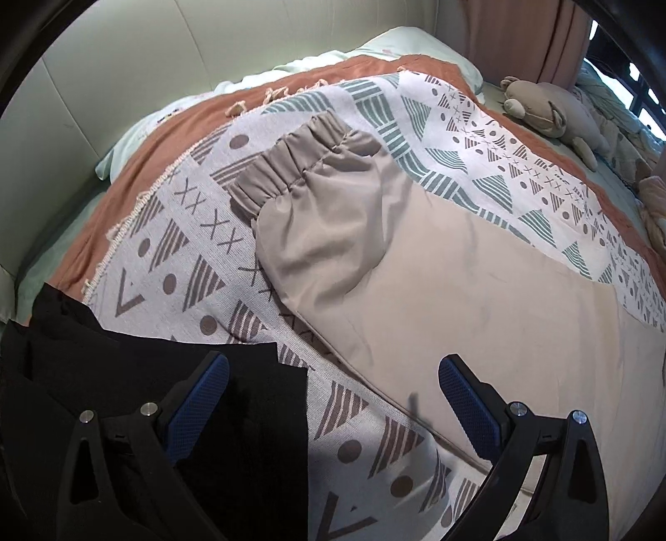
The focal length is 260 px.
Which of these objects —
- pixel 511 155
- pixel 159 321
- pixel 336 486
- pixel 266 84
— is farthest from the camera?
pixel 511 155

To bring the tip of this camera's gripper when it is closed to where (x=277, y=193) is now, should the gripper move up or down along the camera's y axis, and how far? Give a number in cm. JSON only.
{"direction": "up", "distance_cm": 9.4}

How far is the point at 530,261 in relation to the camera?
0.210 meters

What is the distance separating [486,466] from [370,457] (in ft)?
0.281

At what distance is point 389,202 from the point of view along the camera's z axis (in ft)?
0.740

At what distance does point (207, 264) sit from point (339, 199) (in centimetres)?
10.9

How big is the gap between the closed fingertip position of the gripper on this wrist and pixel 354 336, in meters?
0.038

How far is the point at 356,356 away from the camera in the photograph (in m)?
0.157

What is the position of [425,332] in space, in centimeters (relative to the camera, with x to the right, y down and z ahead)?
(6.6, 3.6, 16.8)

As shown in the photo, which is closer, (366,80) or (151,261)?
(151,261)

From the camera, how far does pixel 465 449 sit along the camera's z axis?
0.123 m

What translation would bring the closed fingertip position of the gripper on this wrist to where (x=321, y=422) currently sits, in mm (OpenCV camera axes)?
(-5, 49, 4)

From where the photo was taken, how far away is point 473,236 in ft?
0.723

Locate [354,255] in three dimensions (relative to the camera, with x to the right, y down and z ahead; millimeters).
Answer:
(17, -18, 184)

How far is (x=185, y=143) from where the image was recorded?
0.603 feet

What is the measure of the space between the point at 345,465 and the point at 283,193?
177 millimetres

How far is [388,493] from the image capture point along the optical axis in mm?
109

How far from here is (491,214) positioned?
0.786 ft

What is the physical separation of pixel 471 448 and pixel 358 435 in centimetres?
7.9

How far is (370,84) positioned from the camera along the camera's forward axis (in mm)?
224

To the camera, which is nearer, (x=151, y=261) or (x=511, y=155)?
(x=151, y=261)

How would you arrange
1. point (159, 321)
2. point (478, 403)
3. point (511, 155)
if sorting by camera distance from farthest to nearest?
point (511, 155) → point (159, 321) → point (478, 403)

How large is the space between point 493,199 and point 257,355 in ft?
0.977

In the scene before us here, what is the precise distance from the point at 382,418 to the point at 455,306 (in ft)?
0.332

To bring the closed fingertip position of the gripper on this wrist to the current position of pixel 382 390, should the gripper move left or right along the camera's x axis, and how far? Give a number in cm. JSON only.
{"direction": "right", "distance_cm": 3.2}

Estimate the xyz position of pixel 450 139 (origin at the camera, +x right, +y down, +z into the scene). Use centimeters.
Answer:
(17.6, -20.7, 30.6)

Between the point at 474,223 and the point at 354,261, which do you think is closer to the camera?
the point at 354,261
